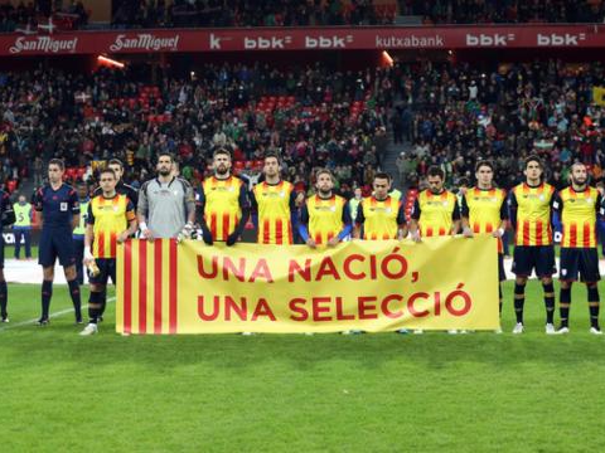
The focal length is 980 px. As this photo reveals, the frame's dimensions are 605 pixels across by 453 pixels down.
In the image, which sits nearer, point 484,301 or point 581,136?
point 484,301

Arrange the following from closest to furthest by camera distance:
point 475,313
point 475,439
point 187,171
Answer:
point 475,439, point 475,313, point 187,171

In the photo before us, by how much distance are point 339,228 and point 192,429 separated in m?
5.56

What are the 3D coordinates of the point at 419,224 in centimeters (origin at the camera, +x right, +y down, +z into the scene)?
(153, -2, 1289)

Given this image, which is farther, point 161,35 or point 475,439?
point 161,35

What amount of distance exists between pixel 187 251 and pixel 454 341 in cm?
334

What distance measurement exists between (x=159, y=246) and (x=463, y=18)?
31103 millimetres

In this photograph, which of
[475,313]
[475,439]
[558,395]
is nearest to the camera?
[475,439]

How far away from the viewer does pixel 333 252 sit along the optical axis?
11.7 m

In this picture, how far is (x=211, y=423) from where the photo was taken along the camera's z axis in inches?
297

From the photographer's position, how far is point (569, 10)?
40001 mm

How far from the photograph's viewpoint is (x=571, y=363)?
997 cm

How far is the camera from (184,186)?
12612 millimetres

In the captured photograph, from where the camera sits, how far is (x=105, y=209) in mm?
12732

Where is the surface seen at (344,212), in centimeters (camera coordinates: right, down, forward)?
(54, -19, 1256)

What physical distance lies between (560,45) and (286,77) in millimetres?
11214

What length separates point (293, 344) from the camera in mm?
11510

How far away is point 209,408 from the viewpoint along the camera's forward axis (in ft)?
26.5

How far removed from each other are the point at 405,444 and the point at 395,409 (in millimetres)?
1083

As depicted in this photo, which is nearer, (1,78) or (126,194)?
(126,194)

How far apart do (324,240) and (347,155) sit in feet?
73.0

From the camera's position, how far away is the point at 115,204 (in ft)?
41.9

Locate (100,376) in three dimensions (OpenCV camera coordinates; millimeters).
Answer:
(-1933, 1441, 9476)
